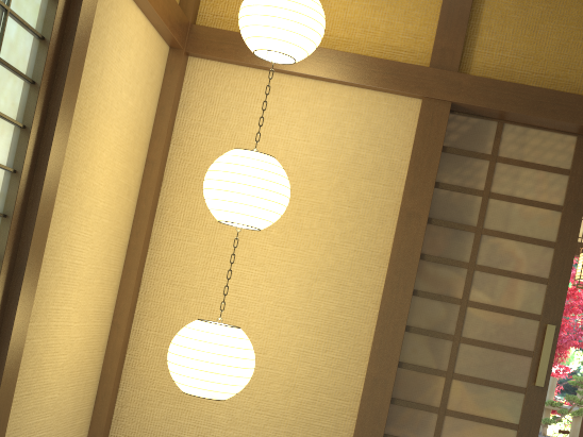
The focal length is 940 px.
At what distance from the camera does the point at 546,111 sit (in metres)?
4.44

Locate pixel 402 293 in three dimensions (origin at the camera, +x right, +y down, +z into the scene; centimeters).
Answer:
(52, 36, 443)

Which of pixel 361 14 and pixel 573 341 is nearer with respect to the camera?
pixel 361 14

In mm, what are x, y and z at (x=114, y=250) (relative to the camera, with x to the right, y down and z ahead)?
(-810, 148, 4337)

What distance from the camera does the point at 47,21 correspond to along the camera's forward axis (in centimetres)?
320

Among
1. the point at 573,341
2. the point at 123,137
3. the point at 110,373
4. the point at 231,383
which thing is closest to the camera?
the point at 231,383

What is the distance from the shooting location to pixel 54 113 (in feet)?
10.7

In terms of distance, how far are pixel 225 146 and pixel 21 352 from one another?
168cm

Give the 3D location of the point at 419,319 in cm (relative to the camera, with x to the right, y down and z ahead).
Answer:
(63, 49, 458)

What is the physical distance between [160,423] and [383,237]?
1.40 metres

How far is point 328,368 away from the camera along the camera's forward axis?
4470mm

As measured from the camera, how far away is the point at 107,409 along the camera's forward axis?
4.45m

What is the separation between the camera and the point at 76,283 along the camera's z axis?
3.90m

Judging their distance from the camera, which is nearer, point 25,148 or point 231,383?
point 25,148

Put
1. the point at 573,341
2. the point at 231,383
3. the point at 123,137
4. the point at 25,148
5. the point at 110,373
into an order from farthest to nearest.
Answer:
1. the point at 573,341
2. the point at 110,373
3. the point at 123,137
4. the point at 231,383
5. the point at 25,148

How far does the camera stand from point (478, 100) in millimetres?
4475

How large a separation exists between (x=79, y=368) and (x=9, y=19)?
5.73 ft

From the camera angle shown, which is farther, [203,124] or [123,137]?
[203,124]

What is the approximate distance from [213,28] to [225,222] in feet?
3.78

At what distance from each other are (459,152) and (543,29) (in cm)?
70

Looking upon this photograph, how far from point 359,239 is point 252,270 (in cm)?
53

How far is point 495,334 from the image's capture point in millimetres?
4539

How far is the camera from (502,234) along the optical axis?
458cm
